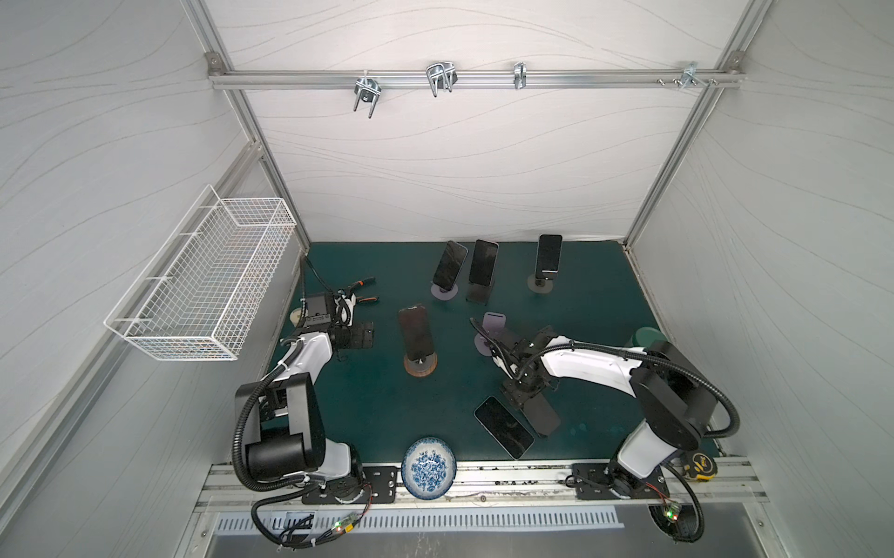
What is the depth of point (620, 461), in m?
0.644
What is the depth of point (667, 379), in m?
0.528
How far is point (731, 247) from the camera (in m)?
0.828
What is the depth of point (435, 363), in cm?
94.1
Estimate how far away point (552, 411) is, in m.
0.841
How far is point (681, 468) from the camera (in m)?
0.782
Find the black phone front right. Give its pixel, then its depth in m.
(490, 412), 0.849 m
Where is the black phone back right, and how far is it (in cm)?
(548, 256), 102.0 cm
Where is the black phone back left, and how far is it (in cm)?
(454, 257), 101.3 cm
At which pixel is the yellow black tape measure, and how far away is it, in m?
(702, 467), 0.751 m
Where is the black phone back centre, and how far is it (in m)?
(483, 266), 1.040 m
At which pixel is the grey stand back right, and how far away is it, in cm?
(538, 285), 112.9 cm
